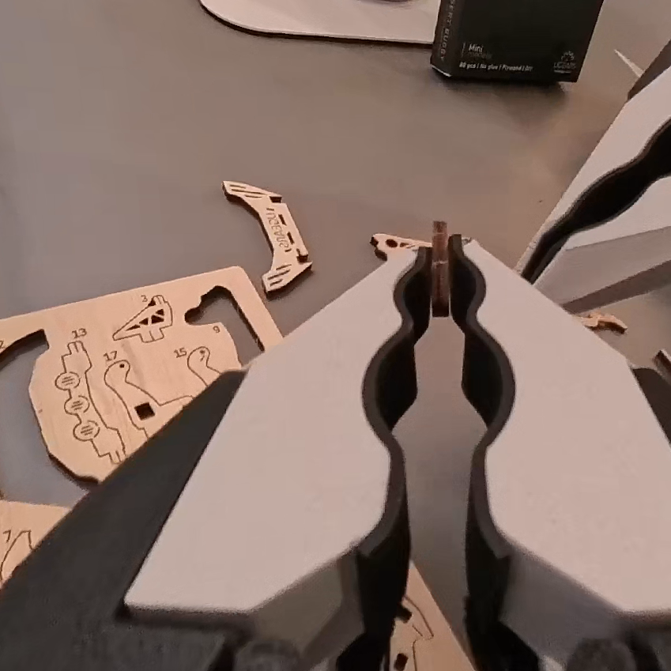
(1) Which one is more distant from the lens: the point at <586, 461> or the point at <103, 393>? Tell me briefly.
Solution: The point at <103, 393>.
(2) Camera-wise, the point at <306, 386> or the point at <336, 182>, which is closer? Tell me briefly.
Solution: The point at <306, 386>, it seems.
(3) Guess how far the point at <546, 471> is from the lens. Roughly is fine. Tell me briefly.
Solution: About 8 centimeters from the camera.
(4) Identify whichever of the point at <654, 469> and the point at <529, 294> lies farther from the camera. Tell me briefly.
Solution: The point at <529, 294>.
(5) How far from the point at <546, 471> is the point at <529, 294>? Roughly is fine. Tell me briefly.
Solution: It's about 4 centimeters.
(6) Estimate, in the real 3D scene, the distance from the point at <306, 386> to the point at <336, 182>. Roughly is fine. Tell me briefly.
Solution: About 20 centimeters, straight-line.
